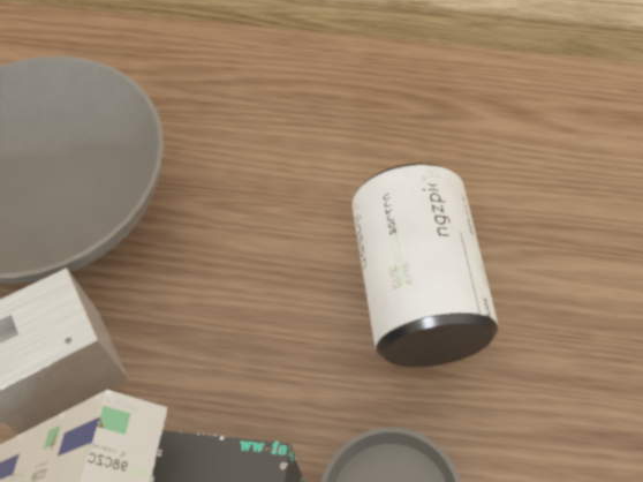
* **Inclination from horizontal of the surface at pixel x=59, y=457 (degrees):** 52
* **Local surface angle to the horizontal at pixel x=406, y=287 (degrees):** 26
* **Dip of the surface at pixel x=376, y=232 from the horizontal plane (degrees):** 47
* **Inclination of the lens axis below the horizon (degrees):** 61
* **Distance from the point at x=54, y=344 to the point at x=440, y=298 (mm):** 219
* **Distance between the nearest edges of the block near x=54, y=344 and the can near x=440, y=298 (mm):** 156
